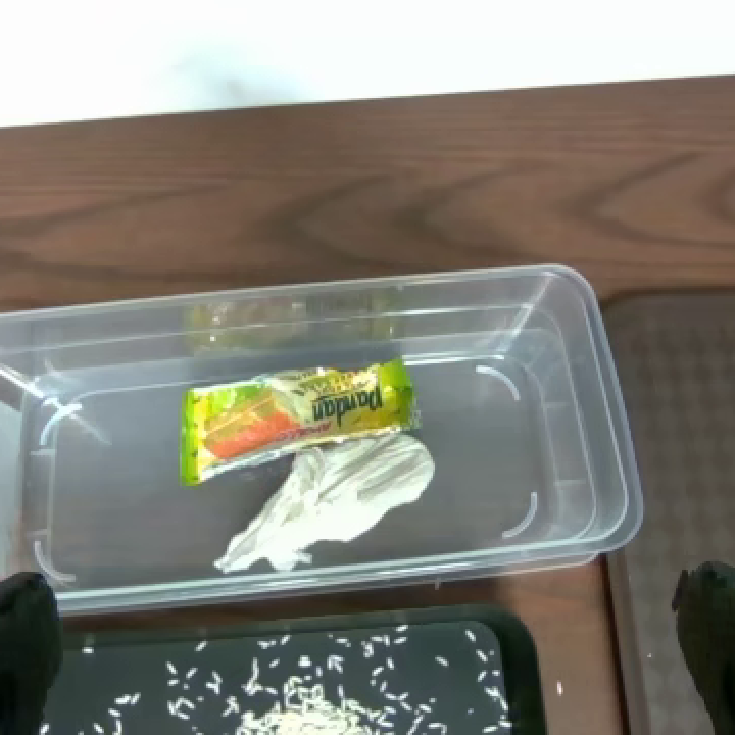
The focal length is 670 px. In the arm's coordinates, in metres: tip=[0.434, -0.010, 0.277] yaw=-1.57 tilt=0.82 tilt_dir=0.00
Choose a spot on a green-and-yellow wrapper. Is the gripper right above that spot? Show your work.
Green-and-yellow wrapper: pixel (256, 419)
Where the gripper would land: (354, 616)
Offset right in the picture: about -0.057 m
Offset up in the picture: about 0.103 m
Picture right, in the arm's axes = (cos(yaw), sin(yaw)) = (cos(-1.57), sin(-1.57)) = (0.001, -1.000)
Picture up, in the arm's axes = (-sin(yaw), cos(yaw)) = (1.000, 0.001)
Move = offset right * picture right + offset up * picture up = -0.057 * (0.001, -1.000) + 0.103 * (1.000, 0.001) = (0.103, 0.057) m
Goal = tip + move = (0.434, -0.010) + (0.103, 0.057) = (0.537, 0.047) m
Length of the move = sqrt(0.103^2 + 0.057^2) = 0.118 m
Lined up (within 0.02 m)? 0.118 >= 0.02, so no
